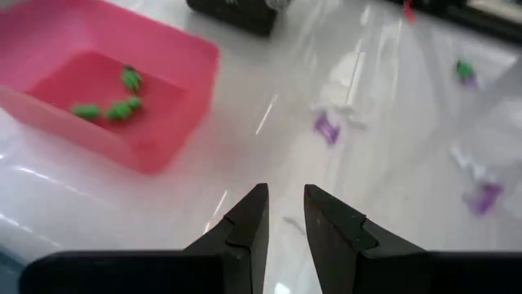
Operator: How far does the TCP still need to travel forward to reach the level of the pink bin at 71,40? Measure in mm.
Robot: About 209 millimeters, forward only.
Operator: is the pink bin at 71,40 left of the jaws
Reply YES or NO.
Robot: YES.
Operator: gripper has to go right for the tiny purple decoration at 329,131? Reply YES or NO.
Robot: YES.
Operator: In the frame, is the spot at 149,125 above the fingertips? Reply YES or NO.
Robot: YES.
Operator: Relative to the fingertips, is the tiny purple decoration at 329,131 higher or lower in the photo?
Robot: The tiny purple decoration at 329,131 is higher in the photo.
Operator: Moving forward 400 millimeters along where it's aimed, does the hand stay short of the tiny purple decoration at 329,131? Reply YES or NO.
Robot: NO.
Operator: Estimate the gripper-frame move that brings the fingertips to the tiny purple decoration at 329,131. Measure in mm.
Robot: Move the gripper 63 millimeters right, 27 millimeters down and 191 millimeters forward.
